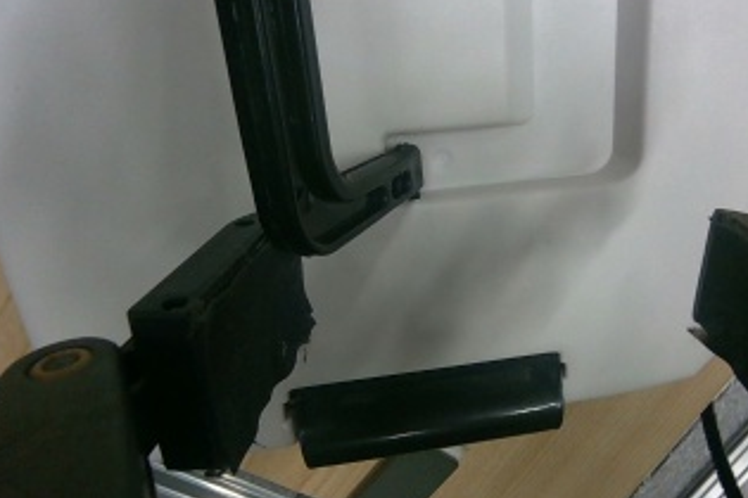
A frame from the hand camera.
After spinning the image half a turn, is the lid on the right-hand side?
No.

From the viewpoint of someone looking back toward the camera, is the lid on their left or right?
Left.

A horizontal line sweeps down the photo from the top edge. Which of the black latch or the lid does it touch first?
The lid.

